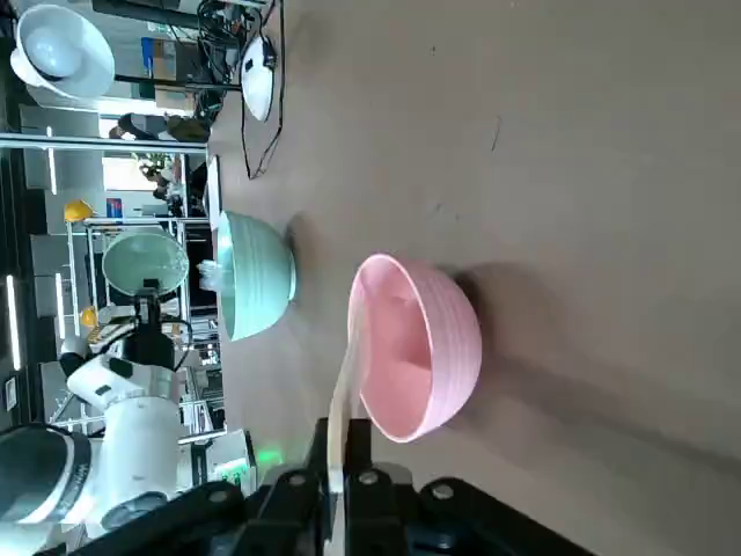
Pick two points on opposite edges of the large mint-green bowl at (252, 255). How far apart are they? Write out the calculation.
Real size ≈ 16.3 cm
Edges: (251, 218), (262, 329)
Size in the image = sqrt((262 - 251)^2 + (329 - 218)^2) = 112 px
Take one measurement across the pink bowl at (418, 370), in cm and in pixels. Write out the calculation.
Real size ≈ 9.6 cm
Edges: (403, 262), (432, 429)
Size in the image = sqrt((432 - 403)^2 + (429 - 262)^2) = 169 px
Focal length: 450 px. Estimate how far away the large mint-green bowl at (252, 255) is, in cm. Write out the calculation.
Depth = focal length * real size / size in the image = 450 * 16.3 / 112 = 65.5 cm
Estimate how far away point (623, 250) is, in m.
0.195
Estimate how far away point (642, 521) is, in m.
0.194
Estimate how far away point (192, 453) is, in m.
1.145
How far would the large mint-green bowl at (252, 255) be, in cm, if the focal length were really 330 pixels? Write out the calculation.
Depth = focal length * real size / size in the image = 330 * 16.3 / 112 = 48.0 cm
